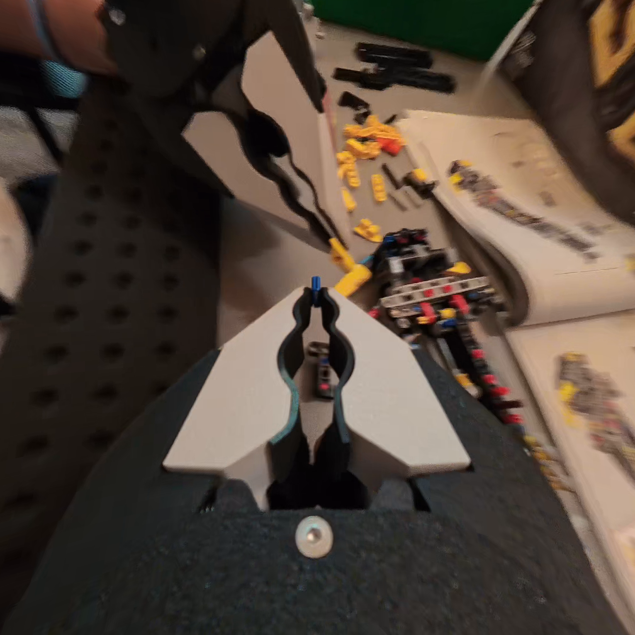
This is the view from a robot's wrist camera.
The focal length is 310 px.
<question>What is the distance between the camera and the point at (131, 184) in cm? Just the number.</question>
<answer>20.6</answer>
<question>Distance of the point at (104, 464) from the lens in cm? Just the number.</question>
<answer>6.4</answer>
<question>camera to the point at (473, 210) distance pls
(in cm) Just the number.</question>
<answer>29.0</answer>
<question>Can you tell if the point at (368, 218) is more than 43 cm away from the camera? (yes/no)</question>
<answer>No</answer>
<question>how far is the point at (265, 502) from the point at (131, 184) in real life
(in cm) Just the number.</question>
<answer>21.2</answer>
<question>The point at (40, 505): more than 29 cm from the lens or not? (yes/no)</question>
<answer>No</answer>
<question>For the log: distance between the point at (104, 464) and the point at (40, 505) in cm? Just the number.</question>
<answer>10.8</answer>
